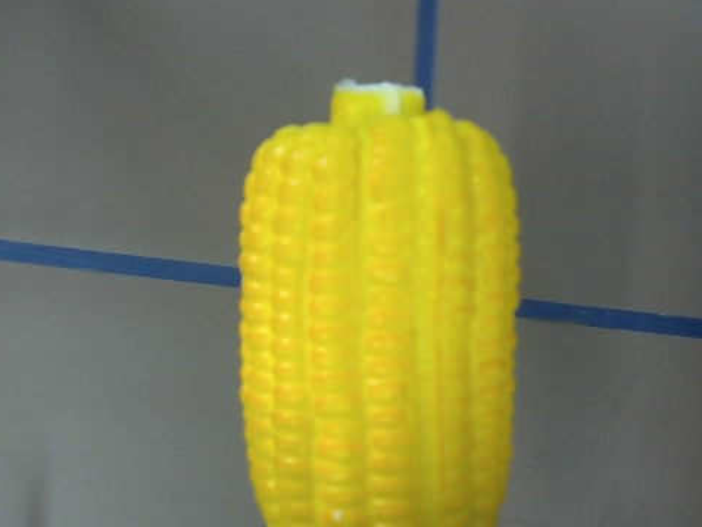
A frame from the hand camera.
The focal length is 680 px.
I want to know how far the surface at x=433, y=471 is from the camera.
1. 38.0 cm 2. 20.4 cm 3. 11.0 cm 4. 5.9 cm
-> 3
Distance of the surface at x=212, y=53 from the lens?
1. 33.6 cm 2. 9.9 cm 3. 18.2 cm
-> 1
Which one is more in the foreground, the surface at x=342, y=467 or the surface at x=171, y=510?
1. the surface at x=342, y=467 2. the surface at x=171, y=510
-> 1
